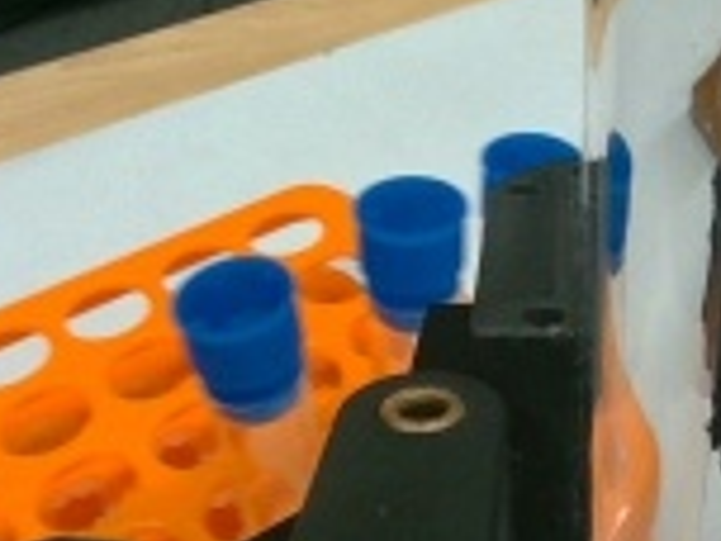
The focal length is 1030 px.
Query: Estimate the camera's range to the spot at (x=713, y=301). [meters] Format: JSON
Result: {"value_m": 0.08}
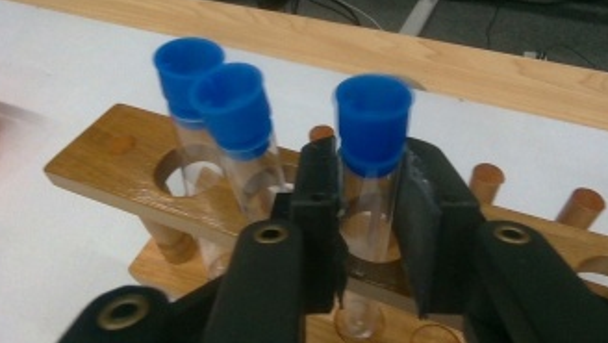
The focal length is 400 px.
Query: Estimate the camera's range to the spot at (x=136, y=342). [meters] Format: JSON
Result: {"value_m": 0.05}
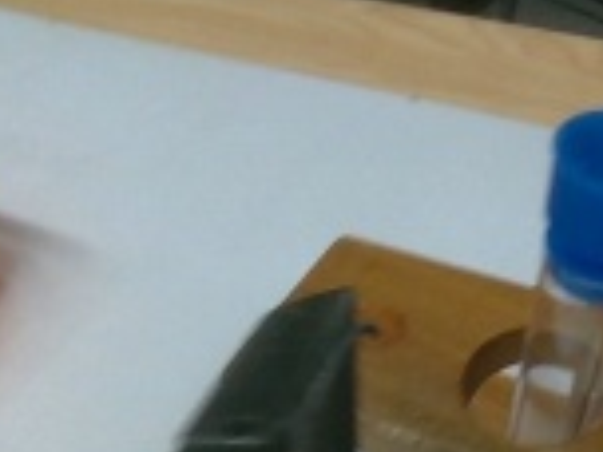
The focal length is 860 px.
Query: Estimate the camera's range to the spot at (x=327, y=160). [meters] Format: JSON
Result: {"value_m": 0.32}
